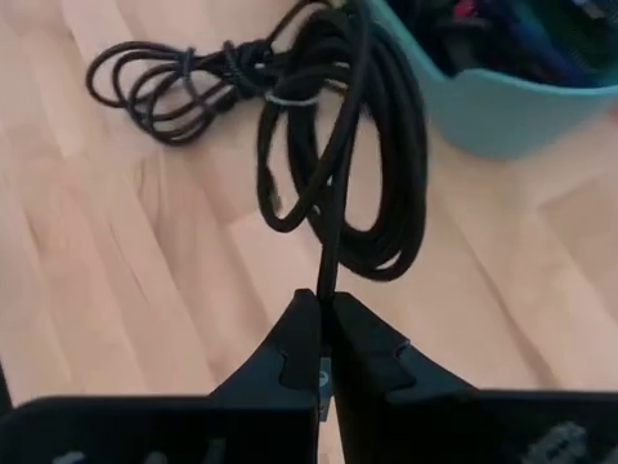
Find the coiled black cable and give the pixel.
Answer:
(325, 279)

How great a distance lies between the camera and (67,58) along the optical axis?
13.31 inches

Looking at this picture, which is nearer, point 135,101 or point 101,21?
point 135,101

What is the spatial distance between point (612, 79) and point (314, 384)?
0.288 metres

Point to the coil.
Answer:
(346, 168)

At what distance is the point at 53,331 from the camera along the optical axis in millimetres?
293

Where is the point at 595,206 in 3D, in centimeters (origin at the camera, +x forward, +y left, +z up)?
(25.6, -16.9, 1.5)

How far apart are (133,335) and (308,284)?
0.128 meters

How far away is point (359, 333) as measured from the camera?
8.0 centimetres

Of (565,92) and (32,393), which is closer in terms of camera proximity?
(565,92)

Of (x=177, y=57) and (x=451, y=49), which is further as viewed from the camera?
(x=177, y=57)

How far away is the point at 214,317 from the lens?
0.277 m

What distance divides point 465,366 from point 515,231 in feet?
0.284

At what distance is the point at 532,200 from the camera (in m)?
0.262

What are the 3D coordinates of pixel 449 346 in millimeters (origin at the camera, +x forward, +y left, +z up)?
(252, -83, -68)

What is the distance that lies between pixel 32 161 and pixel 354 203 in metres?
0.259

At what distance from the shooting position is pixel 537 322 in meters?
0.248

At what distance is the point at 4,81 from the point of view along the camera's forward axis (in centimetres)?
34.5

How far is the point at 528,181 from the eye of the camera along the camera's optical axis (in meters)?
0.265
